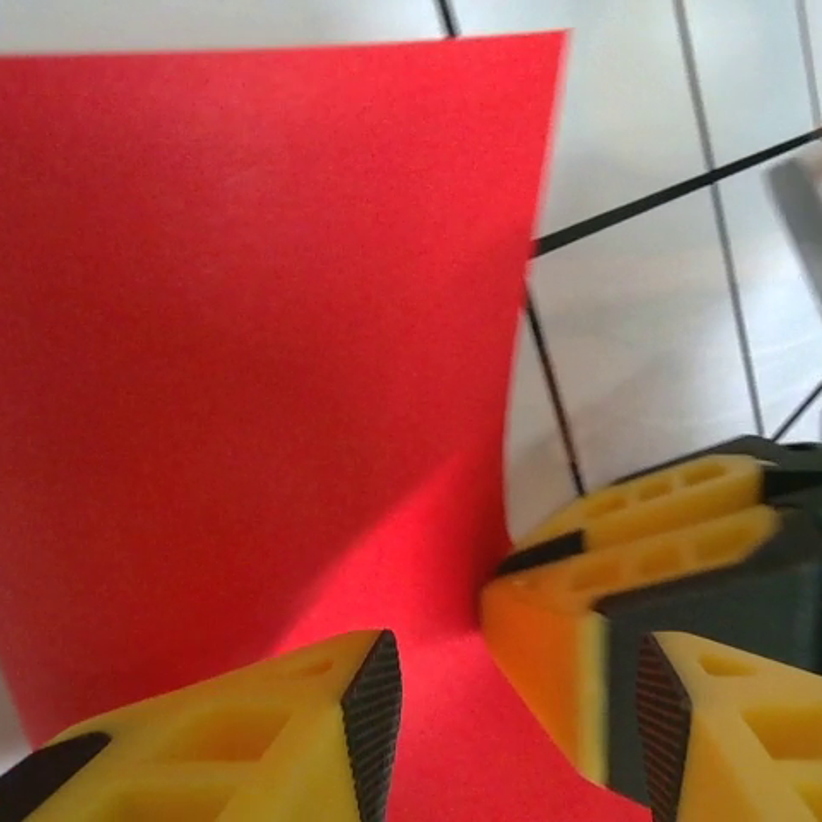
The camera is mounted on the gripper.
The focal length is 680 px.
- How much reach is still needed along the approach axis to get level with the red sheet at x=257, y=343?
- The remaining forward travel before the fingers are even with the red sheet at x=257, y=343 is 37 millimeters.
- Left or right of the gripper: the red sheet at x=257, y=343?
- The red sheet at x=257, y=343 is positioned to the gripper's left.
